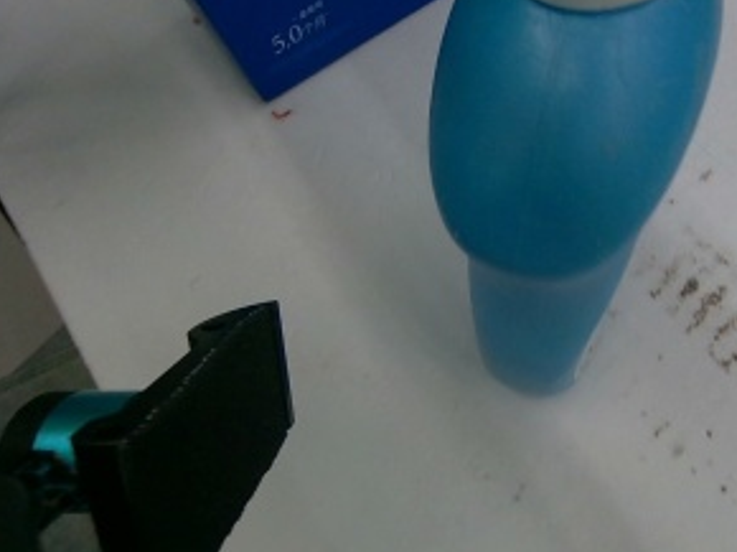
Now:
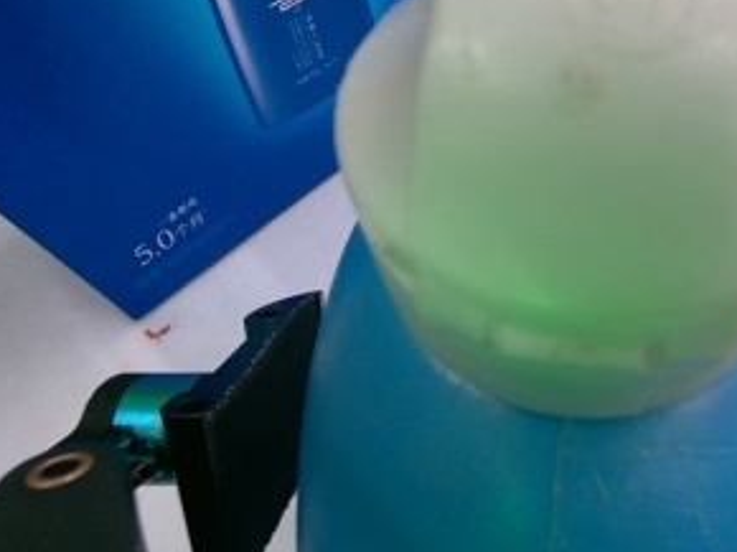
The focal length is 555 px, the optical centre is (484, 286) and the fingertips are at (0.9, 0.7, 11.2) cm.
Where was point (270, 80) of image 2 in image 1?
out of view
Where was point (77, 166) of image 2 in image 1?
out of view
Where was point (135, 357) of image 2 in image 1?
[263, 133]
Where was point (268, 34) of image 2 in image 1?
out of view
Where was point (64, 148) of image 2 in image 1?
out of view
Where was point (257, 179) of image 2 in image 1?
out of view
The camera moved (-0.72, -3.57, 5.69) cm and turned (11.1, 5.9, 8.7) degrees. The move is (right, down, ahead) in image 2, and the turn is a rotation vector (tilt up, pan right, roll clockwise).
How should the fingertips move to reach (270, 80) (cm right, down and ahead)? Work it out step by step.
Match in image 1: out of view, so can't triangulate
Depth by eye ≈ 22.5 cm
Right of the camera = (x - centre x) * depth / focal length = (270 - 484) * 22.5 / 555 = -8.7 cm
Down from the camera = (y - centre y) * depth / focal length = (80 - 286) * 22.5 / 555 = -8.4 cm
Offset = (right, down, depth) - fingertips = (-8.7, -8.4, 22.5) - (0.9, 0.7, 11.2) = (-9.6, -9.1, 11.3) cm
Would closing now pinch that exact spot? no
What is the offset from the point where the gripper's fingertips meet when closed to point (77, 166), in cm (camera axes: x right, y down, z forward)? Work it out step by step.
Match in image 1: out of view, so can't triangulate
Depth by eye ≈ 18.9 cm
Right of the camera = (x - centre x) * depth / focal length = (77 - 484) * 18.9 / 555 = -13.9 cm
Down from the camera = (y - centre y) * depth / focal length = (166 - 286) * 18.9 / 555 = -4.1 cm
Offset = (right, down, depth) - fingertips = (-13.9, -4.1, 18.9) - (0.9, 0.7, 11.2) = (-14.8, -4.8, 7.7) cm
Would closing now pinch that exact spot? no
